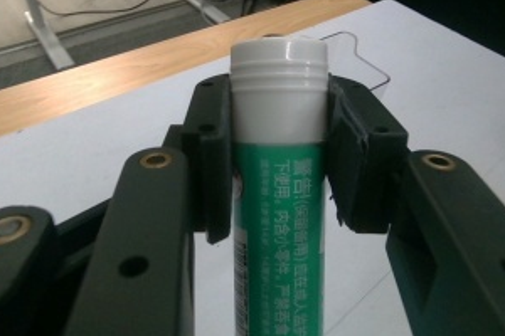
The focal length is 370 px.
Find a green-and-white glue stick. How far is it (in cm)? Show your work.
Position in the image: (278, 64)
Edges: (239, 189), (322, 189)
Size in the image = 322 − 239 = 83 px
True size ≈ 2.3 cm
Depth = focal length × true size / size in the image = 370 × 2.3 / 83 = 10.3 cm
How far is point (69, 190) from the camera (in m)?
0.299
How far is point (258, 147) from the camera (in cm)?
9.8
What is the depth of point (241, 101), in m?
0.100
